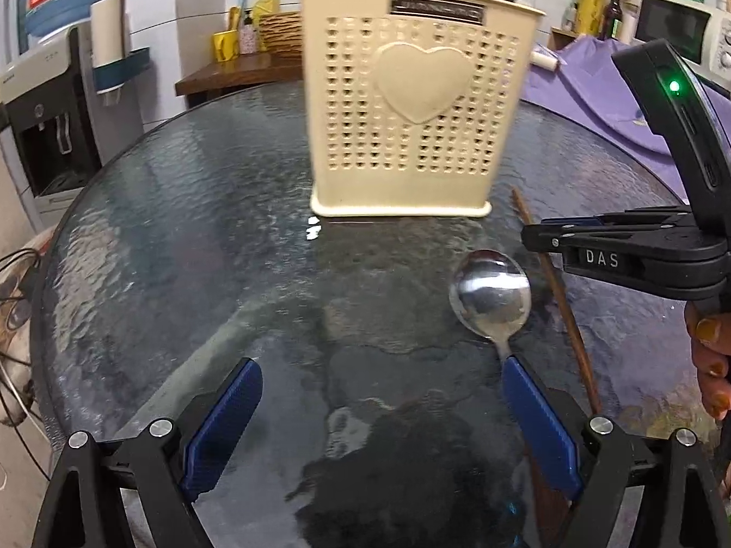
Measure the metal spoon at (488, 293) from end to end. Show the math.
Real size: about 4.7 cm
Edges: (458, 265), (524, 325)
Size in the image = sqrt((524 - 458)^2 + (325 - 265)^2) = 89 px
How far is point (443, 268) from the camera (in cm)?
20.2
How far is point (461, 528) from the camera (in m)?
0.097
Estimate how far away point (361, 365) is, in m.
0.151
